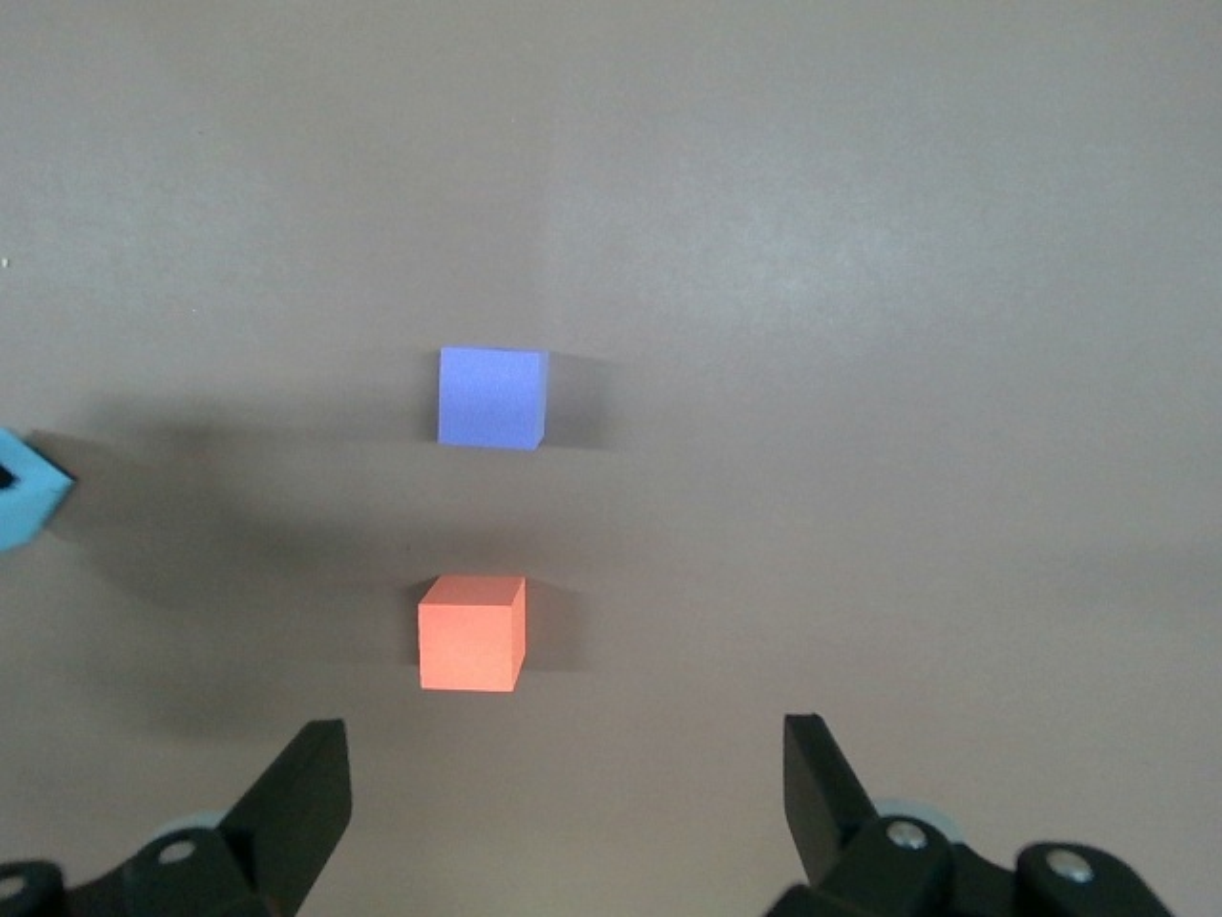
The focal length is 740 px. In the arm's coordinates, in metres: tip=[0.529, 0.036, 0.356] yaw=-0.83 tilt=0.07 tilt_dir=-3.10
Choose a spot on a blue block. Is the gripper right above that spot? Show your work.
Blue block: pixel (493, 390)
Spot straight below the gripper: (618, 460)
Error right in the picture ≈ -0.072 m
Error up in the picture ≈ 0.054 m
Picture right, in the arm's axes = (cos(yaw), sin(yaw)) = (cos(-0.83), sin(-0.83)) = (0.675, -0.738)
Picture up, in the arm's axes = (-sin(yaw), cos(yaw)) = (0.738, 0.675)
Move = error right * picture right + error up * picture up = -0.072 * (0.675, -0.738) + 0.054 * (0.738, 0.675) = (-0.009, 0.090) m
Target = tip + move = (0.529, 0.036) + (-0.009, 0.090) = (0.520, 0.126) m
Distance to move = sqrt((-0.009)^2 + 0.090^2) = 0.090 m
Lined up (within 0.02 m)? 0.090 >= 0.02, so no
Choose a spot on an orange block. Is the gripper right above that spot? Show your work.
Orange block: pixel (472, 616)
Spot straight below the gripper: (618, 460)
Error right in the picture ≈ -0.094 m
Error up in the picture ≈ -0.093 m
Picture right, in the arm's axes = (cos(yaw), sin(yaw)) = (cos(-0.83), sin(-0.83)) = (0.675, -0.738)
Picture up, in the arm's axes = (-sin(yaw), cos(yaw)) = (0.738, 0.675)
Move = error right * picture right + error up * picture up = -0.094 * (0.675, -0.738) + (-0.093) * (0.738, 0.675) = (-0.132, 0.007) m
Target = tip + move = (0.529, 0.036) + (-0.132, 0.007) = (0.397, 0.043) m
Distance to move = sqrt((-0.132)^2 + 0.007^2) = 0.132 m
Lined up (within 0.02 m)? 0.132 >= 0.02, so no
